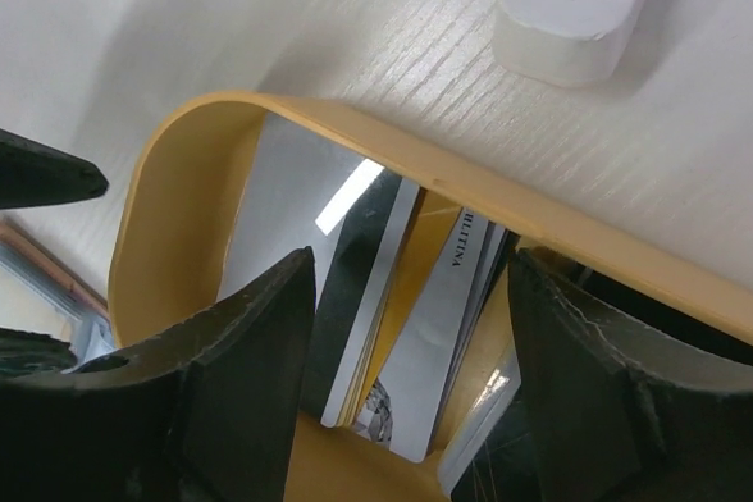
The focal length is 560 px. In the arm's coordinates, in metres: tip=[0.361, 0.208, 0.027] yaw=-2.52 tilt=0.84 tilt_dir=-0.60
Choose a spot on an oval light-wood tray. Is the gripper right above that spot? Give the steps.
Oval light-wood tray: at (170, 196)
Spot straight below the gripper: (419, 253)
Gap right in the image ≈ -0.071 m
Gap up in the image ≈ 0.015 m
Image right, in the arm's axes = (cos(yaw), sin(yaw)) = (cos(-2.52), sin(-2.52)) = (-0.813, -0.582)
Image up, in the arm's axes = (-sin(yaw), cos(yaw)) = (0.582, -0.813)
Move = gap right * image right + gap up * image up = -0.071 * (-0.813, -0.582) + 0.015 * (0.582, -0.813) = (0.066, 0.029) m
Goal = tip + move = (0.361, 0.208) + (0.066, 0.029) = (0.427, 0.237) m
Distance to move = sqrt(0.066^2 + 0.029^2) = 0.072 m
Lined up (within 0.02 m)? 0.072 >= 0.02, so no
